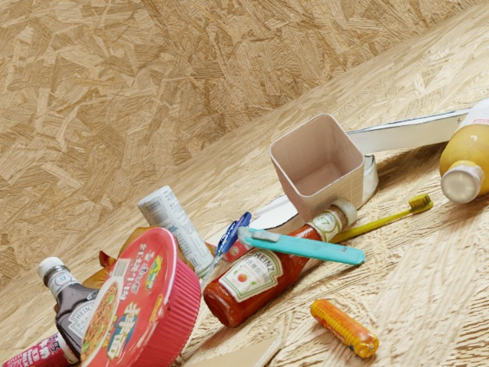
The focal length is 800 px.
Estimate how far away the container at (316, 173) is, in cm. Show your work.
Opposite edges: (308, 120), (360, 206)
Actual size ≈ 12.3 cm
Apparent size = sqrt((360 - 308)^2 + (206 - 120)^2) = 100 px
Distance from the camera = focal length * actual size / apparent size = 800 * 12.3 / 100 = 98.4 cm
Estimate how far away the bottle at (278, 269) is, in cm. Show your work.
Opposite edges: (210, 311), (352, 204)
Actual size ≈ 20.2 cm
Apparent size = sqrt((352 - 210)^2 + (311 - 204)^2) = 178 px
Distance from the camera = focal length * actual size / apparent size = 800 * 20.2 / 178 = 90.8 cm
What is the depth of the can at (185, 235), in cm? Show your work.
Opposite edges: (151, 193), (205, 277)
Actual size ≈ 15.5 cm
Apparent size = sqrt((205 - 151)^2 + (277 - 193)^2) = 100 px
Distance from the camera = focal length * actual size / apparent size = 800 * 15.5 / 100 = 124.0 cm
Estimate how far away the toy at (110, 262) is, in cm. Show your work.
Opposite edges: (53, 306), (191, 263)
Actual size ≈ 20.6 cm
Apparent size = sqrt((191 - 53)^2 + (306 - 263)^2) = 145 px
Distance from the camera = focal length * actual size / apparent size = 800 * 20.6 / 145 = 113.7 cm
